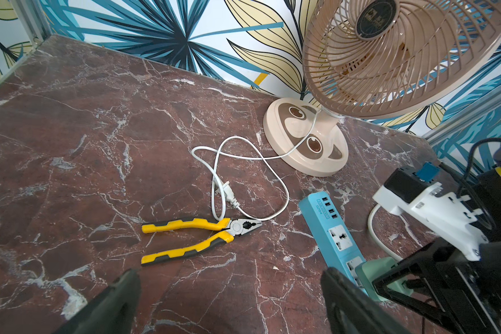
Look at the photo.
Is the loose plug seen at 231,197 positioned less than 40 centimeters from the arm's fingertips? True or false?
true
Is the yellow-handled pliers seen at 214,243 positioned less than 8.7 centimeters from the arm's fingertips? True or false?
false
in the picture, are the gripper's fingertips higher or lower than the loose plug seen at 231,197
lower
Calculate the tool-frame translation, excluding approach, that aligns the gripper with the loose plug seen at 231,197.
right: 0.2 centimeters and down: 9.2 centimeters
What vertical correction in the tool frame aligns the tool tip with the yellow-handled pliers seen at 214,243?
down: 12.0 centimeters
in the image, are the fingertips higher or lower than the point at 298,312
higher
